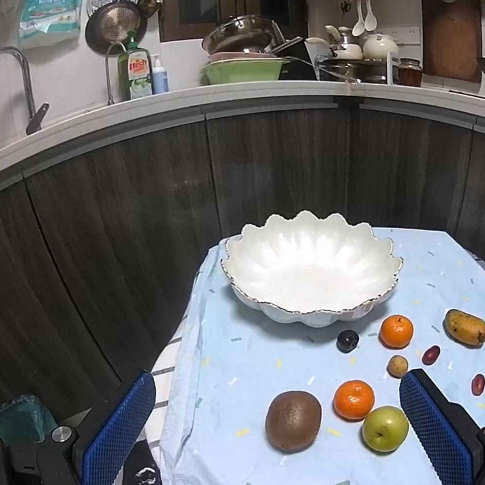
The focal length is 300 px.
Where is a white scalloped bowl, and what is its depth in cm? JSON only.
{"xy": [313, 267], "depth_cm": 53.9}
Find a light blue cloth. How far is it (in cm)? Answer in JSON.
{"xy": [378, 466], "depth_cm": 25.2}
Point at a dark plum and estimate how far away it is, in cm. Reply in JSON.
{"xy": [348, 340], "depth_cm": 37.7}
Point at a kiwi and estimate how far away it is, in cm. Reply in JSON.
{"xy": [293, 420], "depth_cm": 26.2}
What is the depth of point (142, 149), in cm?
51.0
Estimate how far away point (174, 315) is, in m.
0.753
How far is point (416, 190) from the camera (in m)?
0.694
